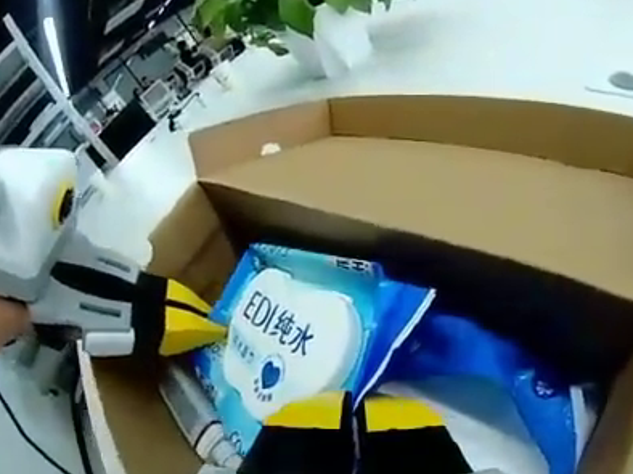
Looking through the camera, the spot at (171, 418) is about 0.191 metres away.
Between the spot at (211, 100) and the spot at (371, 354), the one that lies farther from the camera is the spot at (211, 100).
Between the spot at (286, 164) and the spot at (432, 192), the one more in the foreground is the spot at (432, 192).
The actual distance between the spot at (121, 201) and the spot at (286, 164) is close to 0.750 metres.
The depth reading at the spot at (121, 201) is 0.797 metres.
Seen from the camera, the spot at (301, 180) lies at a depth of 0.196 metres.
